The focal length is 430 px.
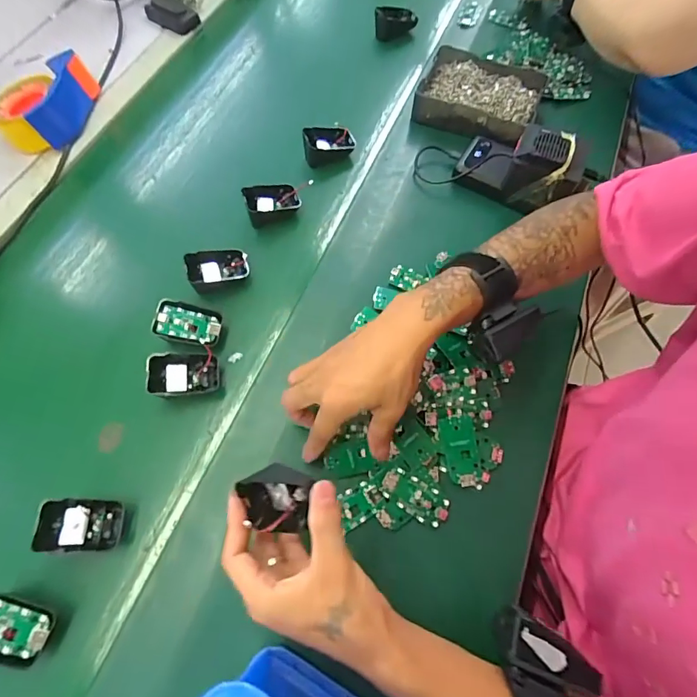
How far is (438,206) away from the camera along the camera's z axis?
551 millimetres

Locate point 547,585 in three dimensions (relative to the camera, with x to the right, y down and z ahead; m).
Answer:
(0.203, 0.240, 0.475)

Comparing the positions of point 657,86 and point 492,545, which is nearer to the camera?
point 492,545

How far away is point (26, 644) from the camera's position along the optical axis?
364mm

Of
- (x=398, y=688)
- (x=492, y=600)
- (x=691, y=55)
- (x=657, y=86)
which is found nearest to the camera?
(x=398, y=688)

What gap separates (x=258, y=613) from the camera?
301mm

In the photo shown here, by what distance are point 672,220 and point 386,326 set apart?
0.22 m

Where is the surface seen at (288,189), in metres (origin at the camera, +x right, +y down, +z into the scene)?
(-0.077, -0.206, 0.539)

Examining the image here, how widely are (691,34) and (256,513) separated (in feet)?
2.42

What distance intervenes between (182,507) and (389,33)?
760 millimetres

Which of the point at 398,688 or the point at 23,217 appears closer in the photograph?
the point at 398,688

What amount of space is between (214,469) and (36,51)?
78.9cm

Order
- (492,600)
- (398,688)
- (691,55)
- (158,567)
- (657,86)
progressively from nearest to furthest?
(398,688) < (158,567) < (492,600) < (691,55) < (657,86)

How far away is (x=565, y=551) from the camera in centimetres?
44.1

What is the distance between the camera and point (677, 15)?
1.708ft

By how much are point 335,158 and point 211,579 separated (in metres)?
0.51

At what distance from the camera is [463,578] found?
1.584 ft

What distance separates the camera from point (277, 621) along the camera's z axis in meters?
0.30

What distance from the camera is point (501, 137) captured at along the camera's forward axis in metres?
0.57

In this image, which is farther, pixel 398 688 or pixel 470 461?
pixel 470 461

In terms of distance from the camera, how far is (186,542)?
16.31 inches

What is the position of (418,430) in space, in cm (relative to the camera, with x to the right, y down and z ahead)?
(6.6, 7.5, 42.1)

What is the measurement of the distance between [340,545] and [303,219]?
0.39 m
